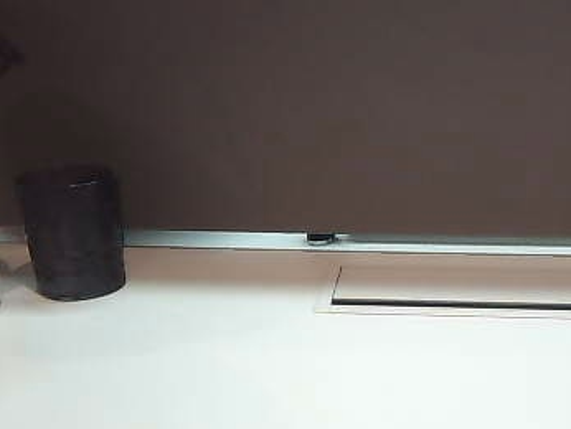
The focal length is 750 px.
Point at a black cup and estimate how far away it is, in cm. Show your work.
Pixel: (73, 216)
Opposite edges: (63, 165), (88, 298)
Apparent size = √((88 - 63)² + (298 - 165)²) = 135 px
True size ≈ 11.4 cm
Distance = focal length × true size / apparent size = 750 × 11.4 / 135 = 63.3 cm
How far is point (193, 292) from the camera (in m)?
0.660
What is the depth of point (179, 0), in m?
0.655
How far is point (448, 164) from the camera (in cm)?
70.5
